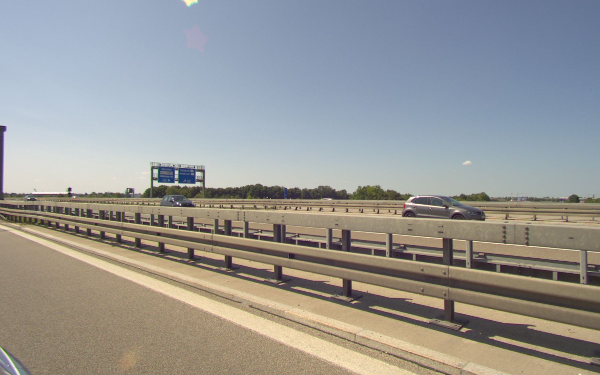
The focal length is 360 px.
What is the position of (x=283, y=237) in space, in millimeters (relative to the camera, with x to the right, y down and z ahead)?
(-352, 1073, 8040)

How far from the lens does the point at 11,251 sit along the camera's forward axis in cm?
994

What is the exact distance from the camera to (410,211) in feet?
61.0

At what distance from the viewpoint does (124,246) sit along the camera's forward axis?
9959 mm

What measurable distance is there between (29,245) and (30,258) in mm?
2897

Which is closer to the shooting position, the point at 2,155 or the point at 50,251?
the point at 50,251

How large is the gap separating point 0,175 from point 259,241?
32927 mm

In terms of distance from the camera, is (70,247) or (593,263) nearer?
(593,263)

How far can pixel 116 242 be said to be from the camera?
33.5 feet

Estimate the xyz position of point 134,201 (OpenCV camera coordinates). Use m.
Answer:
(-27.02, 2.16, 59.82)

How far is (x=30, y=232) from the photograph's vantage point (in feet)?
47.2

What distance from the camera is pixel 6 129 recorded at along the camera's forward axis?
31.3 metres

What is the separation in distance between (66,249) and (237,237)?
15.4ft

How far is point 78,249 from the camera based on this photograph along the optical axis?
9.68m

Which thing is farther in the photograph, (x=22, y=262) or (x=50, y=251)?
(x=50, y=251)

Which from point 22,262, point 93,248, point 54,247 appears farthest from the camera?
point 54,247

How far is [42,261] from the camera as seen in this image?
8306mm

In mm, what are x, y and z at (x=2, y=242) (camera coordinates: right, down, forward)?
(-9742, 1748, 12025)

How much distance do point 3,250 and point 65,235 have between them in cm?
285

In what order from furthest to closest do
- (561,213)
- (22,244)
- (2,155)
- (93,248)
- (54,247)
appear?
1. (2,155)
2. (561,213)
3. (22,244)
4. (54,247)
5. (93,248)

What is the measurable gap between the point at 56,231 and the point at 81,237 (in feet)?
9.89

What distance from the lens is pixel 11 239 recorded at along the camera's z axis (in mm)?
12546

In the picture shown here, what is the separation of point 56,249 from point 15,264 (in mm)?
2117
